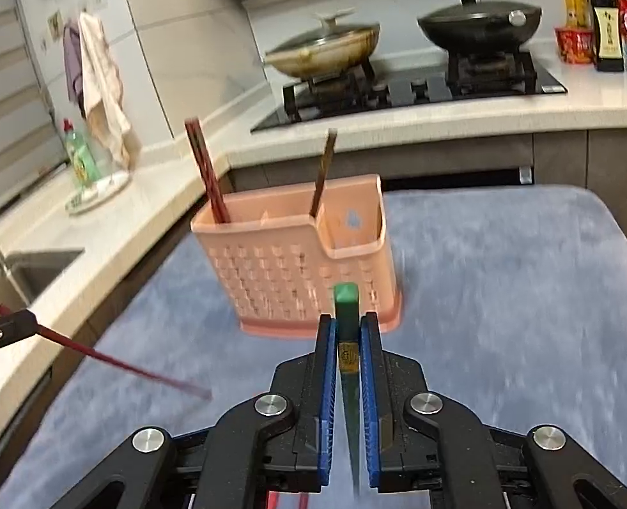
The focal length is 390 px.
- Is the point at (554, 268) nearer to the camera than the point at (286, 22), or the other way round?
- The point at (554, 268)
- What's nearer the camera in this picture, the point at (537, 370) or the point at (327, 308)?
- The point at (537, 370)
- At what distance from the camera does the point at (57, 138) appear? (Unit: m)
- 1.043 m
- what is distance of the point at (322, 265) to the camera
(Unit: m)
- 0.367 m
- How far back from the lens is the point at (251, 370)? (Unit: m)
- 0.409 m
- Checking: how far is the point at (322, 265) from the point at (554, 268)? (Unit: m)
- 0.266 m
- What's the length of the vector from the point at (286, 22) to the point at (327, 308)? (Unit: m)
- 1.184 m
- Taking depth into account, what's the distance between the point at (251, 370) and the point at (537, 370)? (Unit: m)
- 0.286 m
